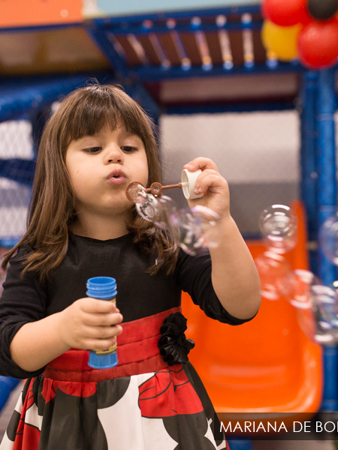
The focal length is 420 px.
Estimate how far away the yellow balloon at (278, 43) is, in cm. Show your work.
Edges: (264, 20), (296, 57)
True size ≈ 26.0 cm
Apparent size = √((296 − 264)² + (57 − 20)²) = 49 px
Distance from the camera = focal length × true size / apparent size = 420 × 26.0 / 49 = 222.9 cm
